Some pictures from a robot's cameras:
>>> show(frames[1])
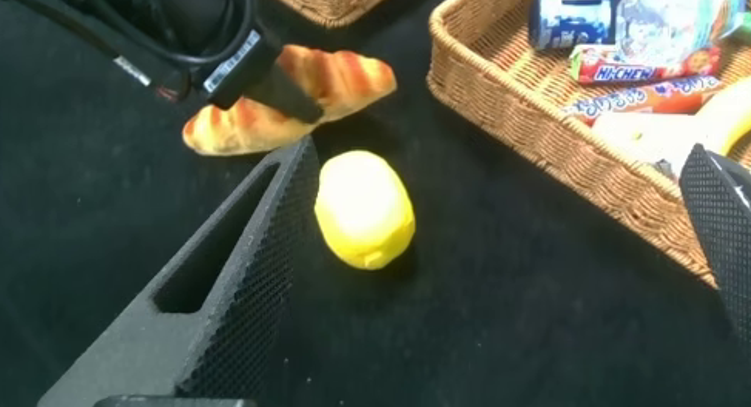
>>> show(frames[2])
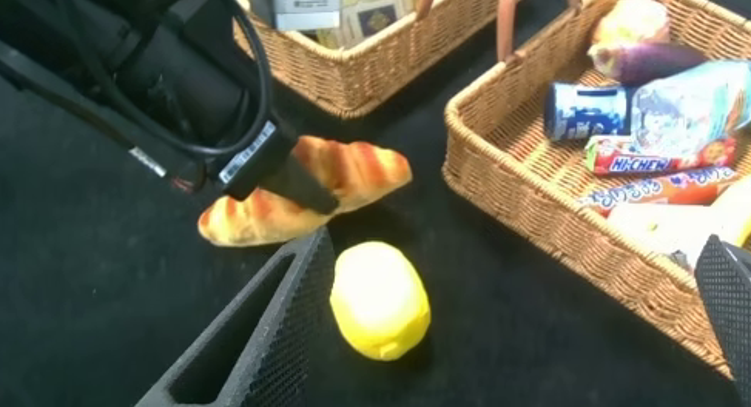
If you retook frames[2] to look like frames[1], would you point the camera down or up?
down
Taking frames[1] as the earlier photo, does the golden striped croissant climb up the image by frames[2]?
no
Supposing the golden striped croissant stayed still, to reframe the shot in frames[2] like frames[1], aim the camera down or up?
down
